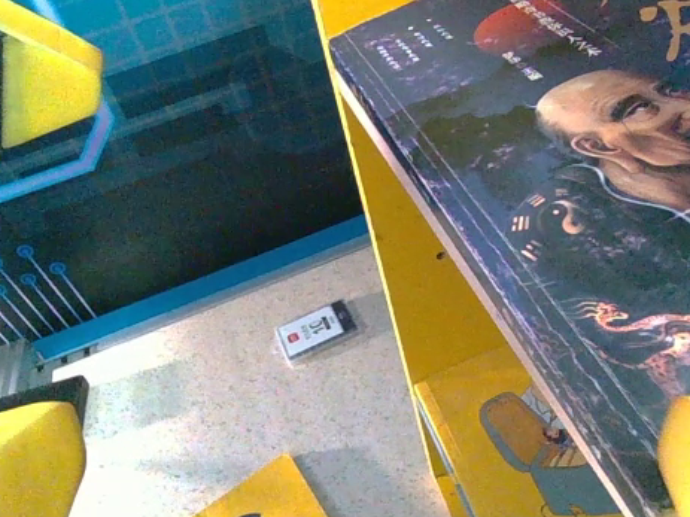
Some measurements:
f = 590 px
**Question:** If the gripper is at the image centre, which way, left or right, must it move in the image to get away from the yellow cartoon book at (540, 505)?
**Answer:** left

**Question:** Which wording, farther from or closer to, turns 'the dark portrait book at (605, 108) is ___ the lens than the yellow cartoon book at (540, 505)' into an incorrect statement?
**Answer:** farther from

**Question:** Scanning this photo from bottom to top, which do you reach first, the yellow cartoon book at (540, 505) or the dark portrait book at (605, 108)?
**Answer:** the yellow cartoon book

**Question:** If the yellow cartoon book at (540, 505) were perfectly sharp in this shot, would any blur on the dark portrait book at (605, 108) come from it being behind the focus or in front of the focus?
**Answer:** in front of the focus

